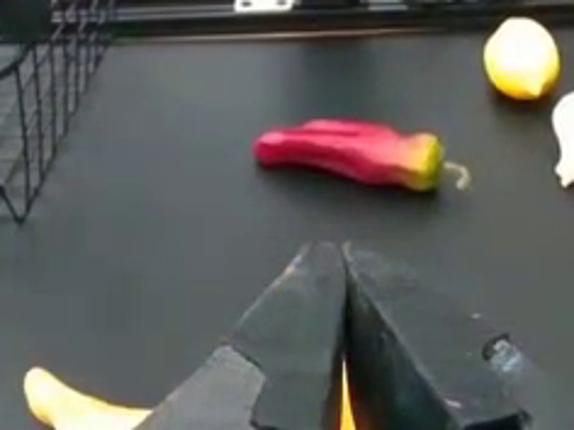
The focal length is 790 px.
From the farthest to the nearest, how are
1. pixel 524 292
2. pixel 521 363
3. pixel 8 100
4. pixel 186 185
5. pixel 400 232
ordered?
pixel 8 100, pixel 186 185, pixel 400 232, pixel 524 292, pixel 521 363

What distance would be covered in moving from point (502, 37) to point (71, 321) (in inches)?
14.08

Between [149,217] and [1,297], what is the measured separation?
4.00 inches

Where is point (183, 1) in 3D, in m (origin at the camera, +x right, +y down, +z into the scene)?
(-0.095, -0.196, 0.707)

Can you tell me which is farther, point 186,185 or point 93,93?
point 93,93

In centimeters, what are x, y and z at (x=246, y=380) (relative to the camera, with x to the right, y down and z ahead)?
(-0.4, 1.4, 6.9)

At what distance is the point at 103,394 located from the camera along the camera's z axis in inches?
15.83

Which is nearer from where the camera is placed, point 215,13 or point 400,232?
point 400,232

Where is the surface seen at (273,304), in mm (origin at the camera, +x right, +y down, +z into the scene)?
(-2, 9, 86)

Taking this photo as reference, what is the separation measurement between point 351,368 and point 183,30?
0.614m

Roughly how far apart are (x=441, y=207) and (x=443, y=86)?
14.0 centimetres

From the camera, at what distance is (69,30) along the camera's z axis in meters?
0.671

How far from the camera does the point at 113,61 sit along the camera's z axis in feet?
2.143

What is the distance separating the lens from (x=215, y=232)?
48.9cm

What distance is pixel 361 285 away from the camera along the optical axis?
0.093m

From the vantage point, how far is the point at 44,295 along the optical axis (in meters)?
0.456

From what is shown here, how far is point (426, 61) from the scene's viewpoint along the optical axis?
0.624 m

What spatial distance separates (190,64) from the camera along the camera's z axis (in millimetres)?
642

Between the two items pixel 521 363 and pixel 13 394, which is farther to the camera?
pixel 13 394

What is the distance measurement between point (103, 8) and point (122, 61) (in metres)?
0.082

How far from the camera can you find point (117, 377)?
409 mm

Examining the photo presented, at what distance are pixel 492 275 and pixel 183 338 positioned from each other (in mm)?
174

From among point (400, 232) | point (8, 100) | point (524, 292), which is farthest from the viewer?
point (8, 100)
